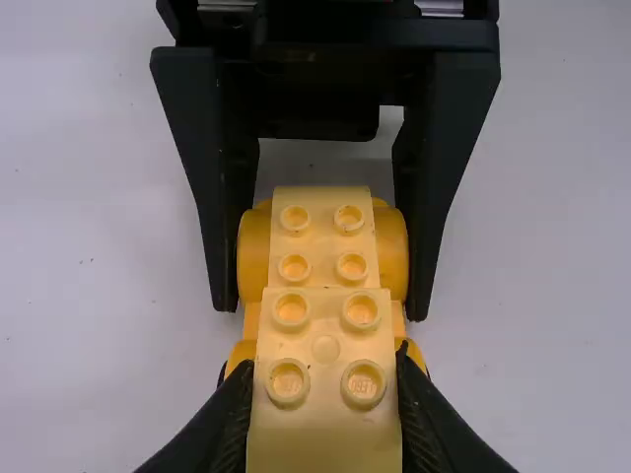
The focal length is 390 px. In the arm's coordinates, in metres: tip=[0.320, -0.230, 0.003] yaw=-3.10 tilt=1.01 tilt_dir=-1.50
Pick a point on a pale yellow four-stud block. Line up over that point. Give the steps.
Pale yellow four-stud block: at (325, 435)
Where the gripper would land: (325, 379)
Offset right in the picture ≈ 0.000 m
Offset up in the picture ≈ -0.013 m
Picture right, in the arm's axes = (cos(yaw), sin(yaw)) = (cos(-3.10), sin(-3.10)) = (-0.999, -0.042)
Picture up, in the arm's axes = (-sin(yaw), cos(yaw)) = (0.042, -0.999)
Move = offset right × picture right + offset up × picture up = 0.000 × (-0.999, -0.042) + (-0.013) × (0.042, -0.999) = (-0.001, 0.013) m
Target = tip + move = (0.320, -0.230) + (-0.001, 0.013) = (0.319, -0.217) m
Distance to move = √((-0.001)² + 0.013²) = 0.013 m
Lined up to begin with (within 0.02 m)? 0.013 < 0.02, so yes
